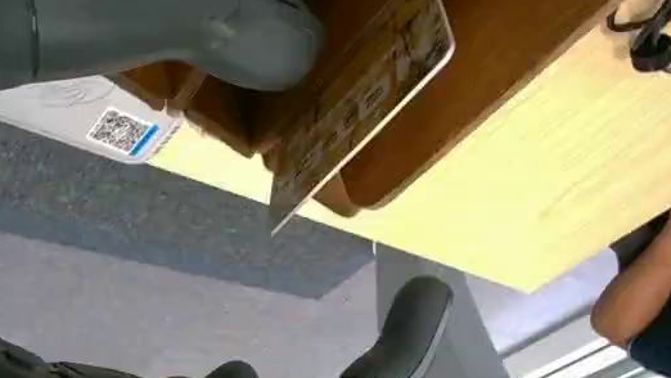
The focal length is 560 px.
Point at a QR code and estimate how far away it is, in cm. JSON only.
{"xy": [121, 131], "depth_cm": 25.1}
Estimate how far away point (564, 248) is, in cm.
54.7
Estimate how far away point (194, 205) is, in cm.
153.2
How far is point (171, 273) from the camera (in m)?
1.780
